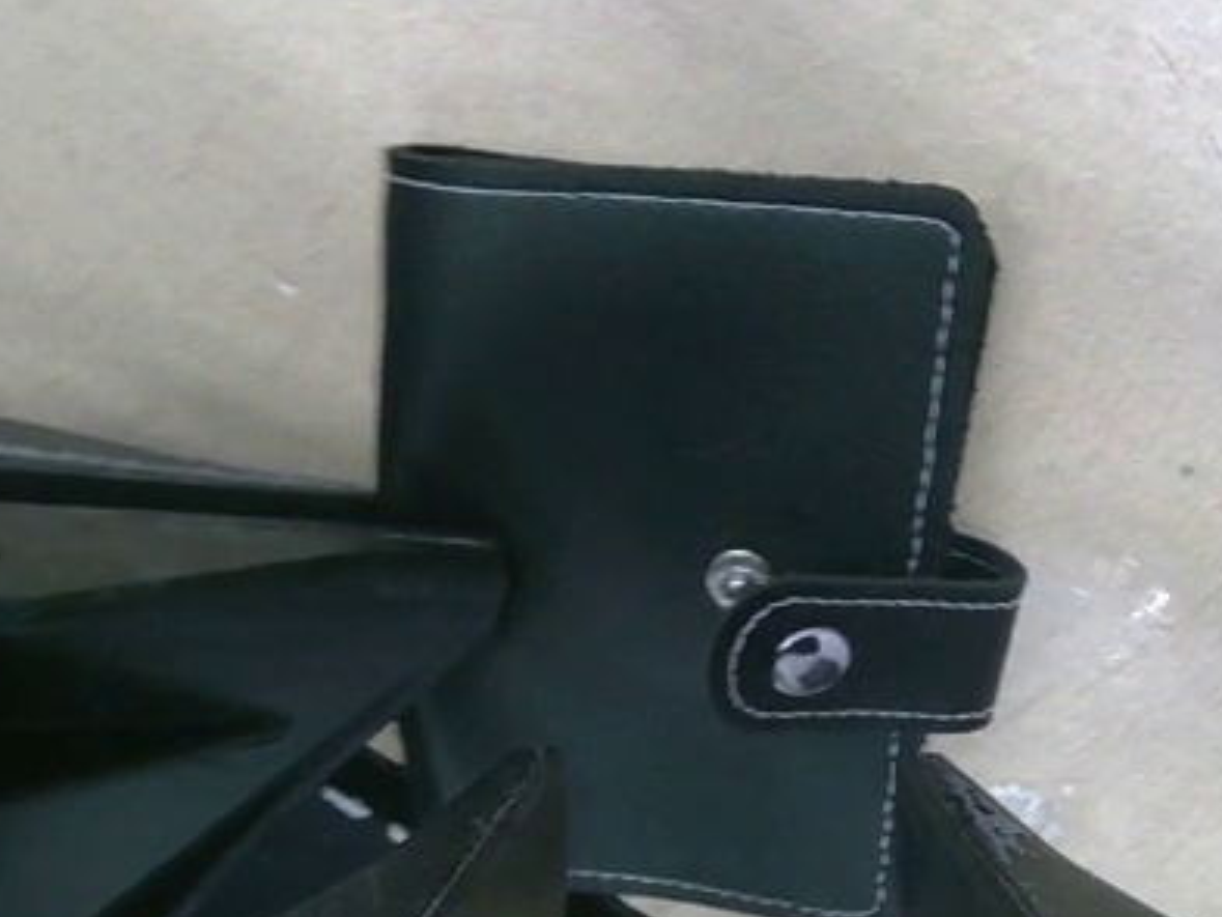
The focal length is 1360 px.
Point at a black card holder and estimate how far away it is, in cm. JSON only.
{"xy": [679, 337], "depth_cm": 16.7}
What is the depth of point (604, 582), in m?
0.181
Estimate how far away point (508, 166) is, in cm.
16.8
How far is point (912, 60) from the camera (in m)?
0.162
